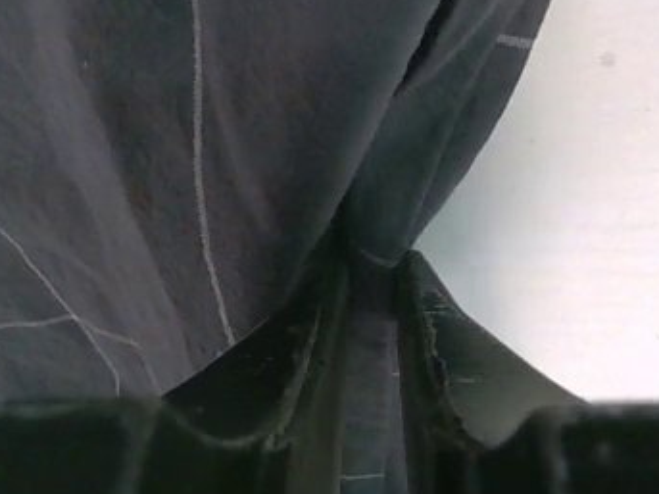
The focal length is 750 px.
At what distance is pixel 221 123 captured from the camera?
0.135 m

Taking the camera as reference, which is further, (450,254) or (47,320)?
(47,320)

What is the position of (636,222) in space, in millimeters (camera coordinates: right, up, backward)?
(54, 4, -127)

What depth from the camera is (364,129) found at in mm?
120

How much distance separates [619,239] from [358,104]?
5.3cm

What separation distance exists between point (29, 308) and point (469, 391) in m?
0.153

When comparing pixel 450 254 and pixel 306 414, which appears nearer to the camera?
pixel 306 414

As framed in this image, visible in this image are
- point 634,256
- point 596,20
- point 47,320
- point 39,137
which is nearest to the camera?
point 596,20

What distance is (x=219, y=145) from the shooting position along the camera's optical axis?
0.138m

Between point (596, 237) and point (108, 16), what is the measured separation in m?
0.095

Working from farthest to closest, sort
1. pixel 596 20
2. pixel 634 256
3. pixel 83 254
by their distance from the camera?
pixel 83 254 → pixel 634 256 → pixel 596 20

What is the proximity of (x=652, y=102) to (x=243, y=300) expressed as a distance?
0.091 meters

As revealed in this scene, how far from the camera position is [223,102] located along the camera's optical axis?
132 mm

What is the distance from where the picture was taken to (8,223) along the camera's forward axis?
180 millimetres

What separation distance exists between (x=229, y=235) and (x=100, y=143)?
31 mm

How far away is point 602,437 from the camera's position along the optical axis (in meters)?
0.034

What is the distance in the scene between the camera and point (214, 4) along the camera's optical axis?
0.396ft

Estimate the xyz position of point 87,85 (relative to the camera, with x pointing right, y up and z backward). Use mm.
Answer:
(-45, 30, -141)

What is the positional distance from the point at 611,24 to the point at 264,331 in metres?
0.067

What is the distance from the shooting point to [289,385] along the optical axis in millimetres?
84

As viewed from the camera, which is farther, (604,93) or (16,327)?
(16,327)

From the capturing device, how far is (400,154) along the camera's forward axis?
0.409 feet

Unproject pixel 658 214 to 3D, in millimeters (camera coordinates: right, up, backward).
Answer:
(56, 6, -124)
